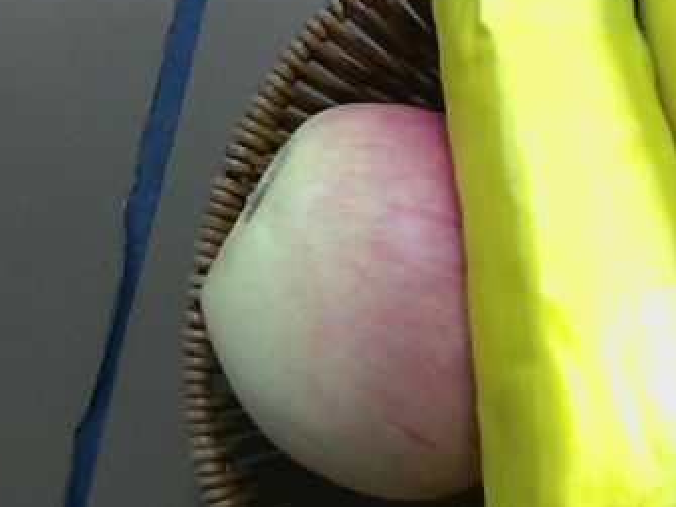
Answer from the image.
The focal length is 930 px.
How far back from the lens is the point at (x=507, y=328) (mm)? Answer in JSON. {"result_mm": 148}
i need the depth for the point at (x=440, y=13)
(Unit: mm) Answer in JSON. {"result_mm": 174}
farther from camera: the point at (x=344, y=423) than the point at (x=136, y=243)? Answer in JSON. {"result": false}
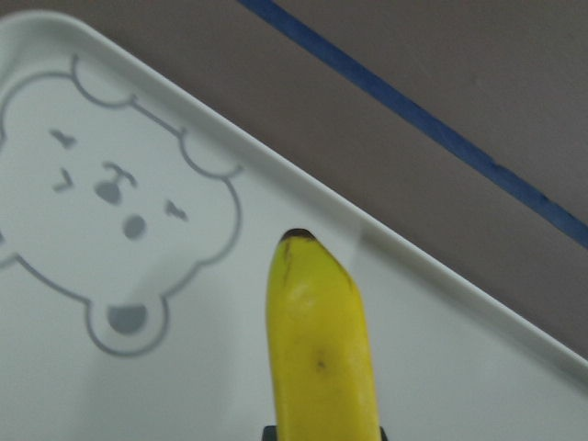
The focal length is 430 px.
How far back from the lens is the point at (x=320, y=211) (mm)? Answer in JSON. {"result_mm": 195}
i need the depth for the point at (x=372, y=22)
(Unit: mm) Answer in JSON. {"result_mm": 204}
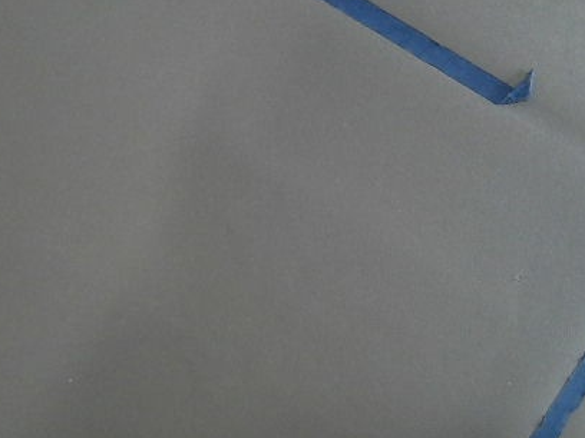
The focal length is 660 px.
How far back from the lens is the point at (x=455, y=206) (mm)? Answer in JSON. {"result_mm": 288}
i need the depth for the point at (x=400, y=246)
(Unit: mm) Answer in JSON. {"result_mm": 288}
